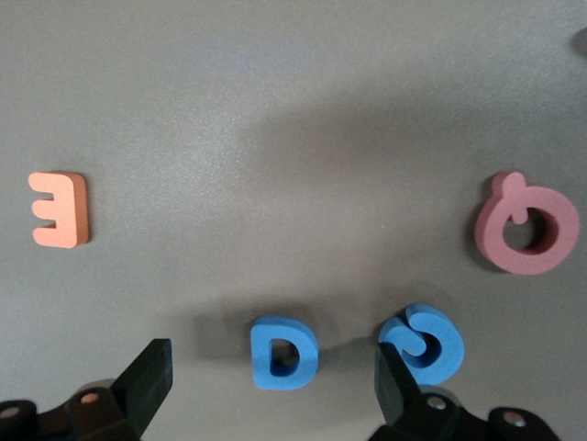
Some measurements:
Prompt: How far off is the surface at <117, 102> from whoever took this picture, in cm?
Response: 14.2 cm.

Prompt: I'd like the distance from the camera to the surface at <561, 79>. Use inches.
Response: 4.8 in.

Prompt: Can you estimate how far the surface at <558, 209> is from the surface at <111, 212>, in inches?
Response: 6.9 in.

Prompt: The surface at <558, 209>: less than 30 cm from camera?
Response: Yes.

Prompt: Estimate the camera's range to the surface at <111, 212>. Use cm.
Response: 15.3 cm.

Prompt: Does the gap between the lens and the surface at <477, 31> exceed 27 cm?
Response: No.

